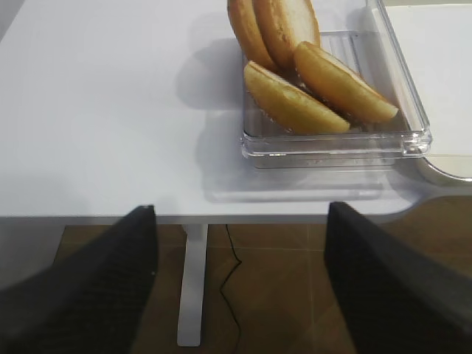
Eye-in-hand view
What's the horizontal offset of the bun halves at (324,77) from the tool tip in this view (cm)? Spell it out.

Seven centimetres to the right.

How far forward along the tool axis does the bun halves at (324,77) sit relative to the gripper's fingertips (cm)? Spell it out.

Seventeen centimetres.

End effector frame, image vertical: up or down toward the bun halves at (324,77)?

Up.

